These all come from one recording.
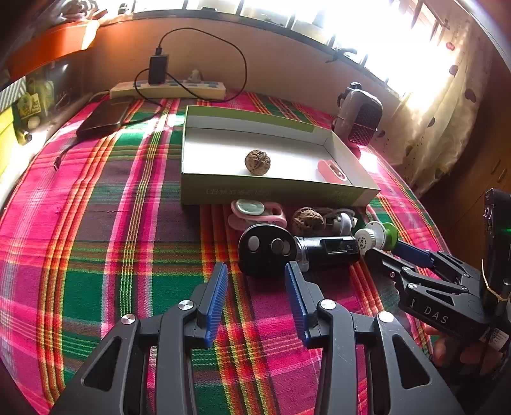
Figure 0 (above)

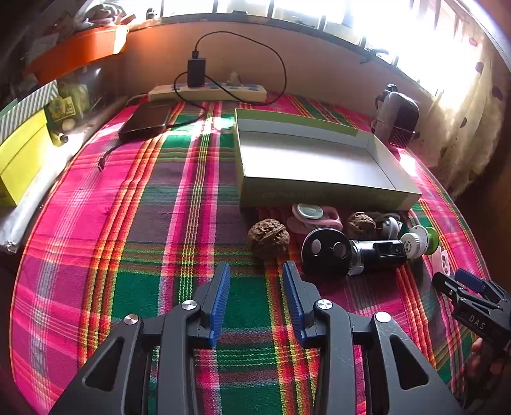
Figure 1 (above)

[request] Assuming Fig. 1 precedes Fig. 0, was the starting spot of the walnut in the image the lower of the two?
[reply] yes
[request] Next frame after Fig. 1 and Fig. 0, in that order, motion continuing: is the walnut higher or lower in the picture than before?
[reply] higher
